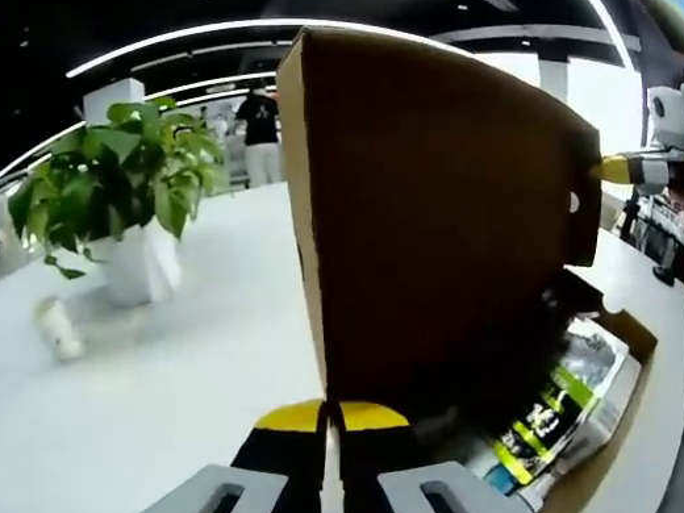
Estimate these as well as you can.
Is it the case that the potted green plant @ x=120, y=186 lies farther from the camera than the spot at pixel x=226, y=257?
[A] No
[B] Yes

A

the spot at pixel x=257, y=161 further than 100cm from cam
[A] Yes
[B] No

A

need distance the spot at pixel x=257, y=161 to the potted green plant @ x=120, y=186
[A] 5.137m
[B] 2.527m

B

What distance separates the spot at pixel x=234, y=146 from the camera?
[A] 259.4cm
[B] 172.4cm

A

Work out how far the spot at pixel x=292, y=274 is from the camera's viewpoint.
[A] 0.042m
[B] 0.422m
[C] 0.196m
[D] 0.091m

B

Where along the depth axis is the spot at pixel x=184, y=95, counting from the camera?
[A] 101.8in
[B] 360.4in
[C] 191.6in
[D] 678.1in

C

